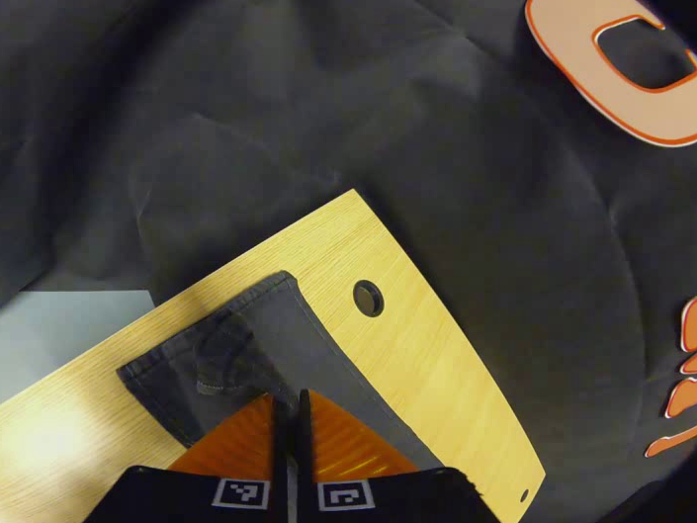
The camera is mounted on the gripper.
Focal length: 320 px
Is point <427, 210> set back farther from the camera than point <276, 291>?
Yes
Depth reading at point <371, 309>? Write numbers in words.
Forty centimetres
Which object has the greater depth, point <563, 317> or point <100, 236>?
Point <100, 236>
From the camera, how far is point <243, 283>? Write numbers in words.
Thirty-one centimetres
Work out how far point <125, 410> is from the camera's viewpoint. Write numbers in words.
Eighteen centimetres
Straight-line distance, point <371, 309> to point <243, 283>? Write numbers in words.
Seventeen centimetres
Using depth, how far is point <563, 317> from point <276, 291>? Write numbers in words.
Forty-three centimetres
